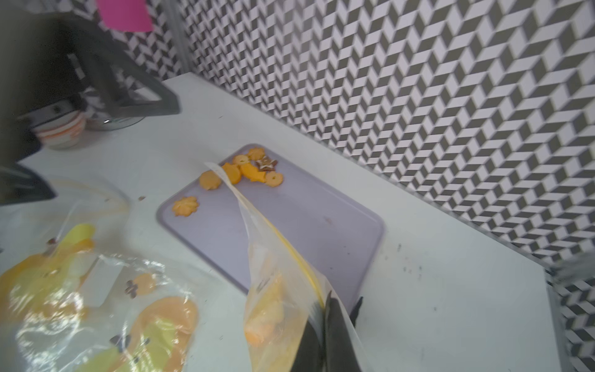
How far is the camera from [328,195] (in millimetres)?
491

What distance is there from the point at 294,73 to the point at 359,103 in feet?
0.59

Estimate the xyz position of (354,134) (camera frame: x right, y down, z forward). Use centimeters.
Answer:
(13.2, -13.3, 53.5)

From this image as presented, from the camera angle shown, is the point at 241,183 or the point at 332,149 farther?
the point at 332,149

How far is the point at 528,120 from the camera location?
1.152 ft

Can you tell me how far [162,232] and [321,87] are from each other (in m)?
0.45

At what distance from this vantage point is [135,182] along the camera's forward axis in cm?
42.1

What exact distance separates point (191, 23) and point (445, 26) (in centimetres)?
66.2

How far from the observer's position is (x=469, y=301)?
0.40 m

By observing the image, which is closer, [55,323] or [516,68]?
[55,323]

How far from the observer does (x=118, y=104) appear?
7.14 inches

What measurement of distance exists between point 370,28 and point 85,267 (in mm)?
613

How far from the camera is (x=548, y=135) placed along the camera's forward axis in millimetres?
348

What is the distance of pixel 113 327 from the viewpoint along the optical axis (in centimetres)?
28.3

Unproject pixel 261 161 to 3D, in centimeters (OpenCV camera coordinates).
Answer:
(-10.0, -6.6, 50.7)

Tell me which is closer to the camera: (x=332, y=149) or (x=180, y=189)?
(x=180, y=189)

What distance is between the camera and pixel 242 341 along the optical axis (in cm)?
29.8

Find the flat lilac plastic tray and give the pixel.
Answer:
(321, 225)
